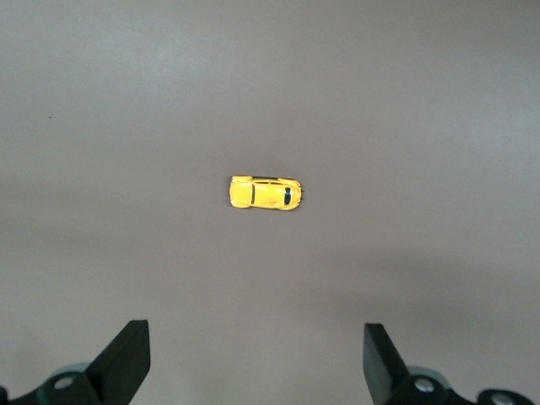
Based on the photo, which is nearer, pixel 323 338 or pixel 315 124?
pixel 315 124

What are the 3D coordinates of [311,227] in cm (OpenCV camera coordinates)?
(6.4, 4.0, 57.1)

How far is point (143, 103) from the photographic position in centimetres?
55.7

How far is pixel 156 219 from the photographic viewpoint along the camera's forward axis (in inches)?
23.03

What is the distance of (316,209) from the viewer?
56.5cm

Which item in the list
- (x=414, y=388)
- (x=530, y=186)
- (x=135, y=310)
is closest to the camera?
(x=414, y=388)

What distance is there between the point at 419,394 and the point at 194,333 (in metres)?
0.56

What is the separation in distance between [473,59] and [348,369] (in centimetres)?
51.9

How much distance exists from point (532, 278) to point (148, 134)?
63.9cm

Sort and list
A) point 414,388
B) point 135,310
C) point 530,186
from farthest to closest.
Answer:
point 135,310 > point 530,186 > point 414,388

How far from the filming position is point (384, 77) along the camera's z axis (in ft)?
1.73

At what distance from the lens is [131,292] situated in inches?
23.93

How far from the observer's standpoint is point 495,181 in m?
0.54

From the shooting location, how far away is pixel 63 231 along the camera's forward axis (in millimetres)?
599

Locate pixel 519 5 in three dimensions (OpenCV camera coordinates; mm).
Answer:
(352, -279, 495)

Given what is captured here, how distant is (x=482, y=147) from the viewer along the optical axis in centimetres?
53.1

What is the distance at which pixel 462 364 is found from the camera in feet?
1.92

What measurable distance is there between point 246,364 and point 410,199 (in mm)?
381

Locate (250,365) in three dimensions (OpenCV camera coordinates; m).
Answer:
(-0.032, 0.274, 0.615)

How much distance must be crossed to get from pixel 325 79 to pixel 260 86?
97 millimetres

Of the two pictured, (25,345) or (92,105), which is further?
(25,345)

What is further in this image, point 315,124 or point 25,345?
point 25,345

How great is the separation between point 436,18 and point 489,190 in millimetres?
265
